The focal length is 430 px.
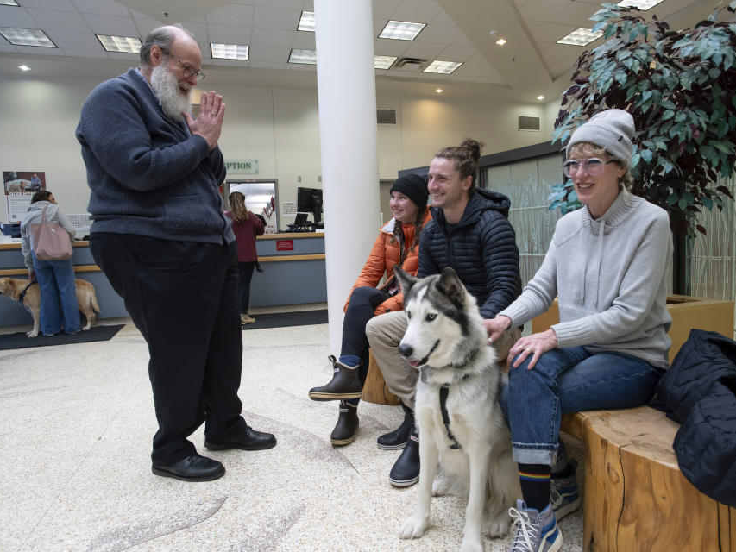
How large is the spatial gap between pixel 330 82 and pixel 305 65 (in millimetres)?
5863

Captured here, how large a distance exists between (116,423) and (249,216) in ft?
12.0

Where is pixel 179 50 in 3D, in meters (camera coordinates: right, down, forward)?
(-0.76, -0.91, 1.75)

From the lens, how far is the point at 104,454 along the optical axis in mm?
2190

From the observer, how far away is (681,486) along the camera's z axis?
40.1 inches

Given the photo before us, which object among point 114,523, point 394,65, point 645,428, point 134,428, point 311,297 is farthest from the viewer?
point 394,65

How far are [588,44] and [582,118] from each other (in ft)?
23.0

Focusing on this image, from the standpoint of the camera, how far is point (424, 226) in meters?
2.20

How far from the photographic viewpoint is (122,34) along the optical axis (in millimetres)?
6592

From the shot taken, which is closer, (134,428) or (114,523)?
(114,523)

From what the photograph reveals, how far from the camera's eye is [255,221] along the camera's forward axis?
19.3 feet

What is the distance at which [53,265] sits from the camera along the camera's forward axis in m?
5.23

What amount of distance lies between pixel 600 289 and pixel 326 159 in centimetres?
223

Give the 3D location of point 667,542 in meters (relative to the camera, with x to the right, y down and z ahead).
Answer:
(0.75, 0.66, 1.06)

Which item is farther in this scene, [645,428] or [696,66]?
[696,66]

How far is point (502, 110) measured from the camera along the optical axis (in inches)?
414

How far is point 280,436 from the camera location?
2.28 meters

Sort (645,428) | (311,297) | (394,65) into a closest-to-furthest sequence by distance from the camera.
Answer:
(645,428)
(311,297)
(394,65)

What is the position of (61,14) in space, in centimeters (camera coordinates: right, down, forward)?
(-417, -357, 595)

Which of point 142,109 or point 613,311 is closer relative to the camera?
point 613,311

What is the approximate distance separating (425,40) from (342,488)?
7.34 m

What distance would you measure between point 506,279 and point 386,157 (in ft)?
28.2

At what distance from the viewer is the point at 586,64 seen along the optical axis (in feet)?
7.19
